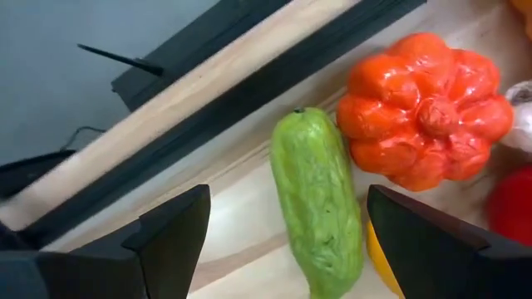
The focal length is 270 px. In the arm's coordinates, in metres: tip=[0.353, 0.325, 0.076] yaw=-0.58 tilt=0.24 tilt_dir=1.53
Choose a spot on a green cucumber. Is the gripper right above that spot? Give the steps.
Green cucumber: pixel (311, 169)
Spot straight below the gripper: (295, 178)
Gap right in the image ~ 0.008 m
Gap up in the image ~ 0.005 m
Image right, in the arm's axes = (cos(yaw), sin(yaw)) = (cos(-0.58), sin(-0.58)) = (0.836, -0.548)
Image up, in the arm's axes = (-sin(yaw), cos(yaw)) = (0.548, 0.836)
Move = gap right * image right + gap up * image up = 0.008 * (0.836, -0.548) + 0.005 * (0.548, 0.836) = (0.009, 0.000) m
New position = tip + move = (0.353, 0.325) + (0.009, 0.000) = (0.362, 0.325) m
Length of the move = sqrt(0.009**2 + 0.000**2) = 0.009 m
Lined up (within 0.02 m)? 0.009 < 0.02, so yes
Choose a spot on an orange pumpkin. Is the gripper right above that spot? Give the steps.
Orange pumpkin: pixel (424, 113)
Spot straight below the gripper: (295, 178)
Gap right in the image ~ 0.058 m
Gap up in the image ~ 0.034 m
Image right, in the arm's axes = (cos(yaw), sin(yaw)) = (cos(-0.58), sin(-0.58)) = (0.836, -0.548)
Image up, in the arm's axes = (-sin(yaw), cos(yaw)) = (0.548, 0.836)
Move = gap right * image right + gap up * image up = 0.058 * (0.836, -0.548) + 0.034 * (0.548, 0.836) = (0.067, -0.003) m
New position = tip + move = (0.353, 0.325) + (0.067, -0.003) = (0.420, 0.322) m
Length of the move = sqrt(0.067**2 + (-0.003)**2) = 0.067 m
Lined up (within 0.02 m)? 0.067 >= 0.02, so no
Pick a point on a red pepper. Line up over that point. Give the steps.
Red pepper: pixel (510, 196)
Spot straight below the gripper: (295, 178)
Gap right in the image ~ 0.119 m
Gap up in the image ~ -0.012 m
Image right, in the arm's axes = (cos(yaw), sin(yaw)) = (cos(-0.58), sin(-0.58)) = (0.836, -0.548)
Image up, in the arm's axes = (-sin(yaw), cos(yaw)) = (0.548, 0.836)
Move = gap right * image right + gap up * image up = 0.119 * (0.836, -0.548) + (-0.012) * (0.548, 0.836) = (0.093, -0.075) m
New position = tip + move = (0.353, 0.325) + (0.093, -0.075) = (0.446, 0.250) m
Length of the move = sqrt(0.093**2 + (-0.075)**2) = 0.119 m
Lined up before moving (within 0.02 m)? 0.119 >= 0.02, so no
